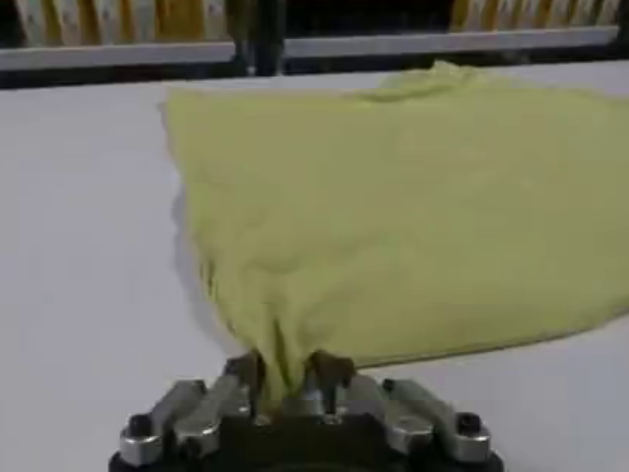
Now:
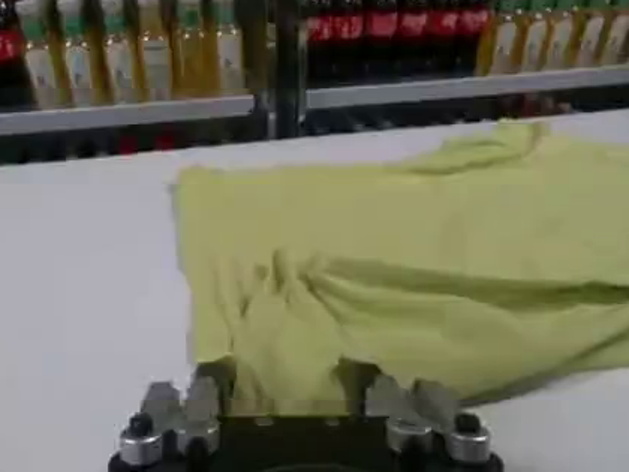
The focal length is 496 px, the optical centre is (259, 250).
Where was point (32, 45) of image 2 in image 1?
out of view
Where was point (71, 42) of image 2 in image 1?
out of view
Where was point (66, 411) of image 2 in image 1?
[53, 257]
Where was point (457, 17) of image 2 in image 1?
out of view
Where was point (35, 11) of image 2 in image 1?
out of view
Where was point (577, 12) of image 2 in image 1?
out of view
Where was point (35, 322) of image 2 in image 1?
[29, 203]
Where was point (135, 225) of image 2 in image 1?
[113, 140]
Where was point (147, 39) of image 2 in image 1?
out of view
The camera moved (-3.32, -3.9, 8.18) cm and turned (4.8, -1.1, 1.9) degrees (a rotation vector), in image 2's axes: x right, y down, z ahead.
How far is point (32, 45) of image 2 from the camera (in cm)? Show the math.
Same point in image 1: out of view, so can't triangulate
Depth ≈ 90.8 cm
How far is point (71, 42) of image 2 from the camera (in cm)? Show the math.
Same point in image 1: out of view, so can't triangulate
Depth ≈ 92.1 cm
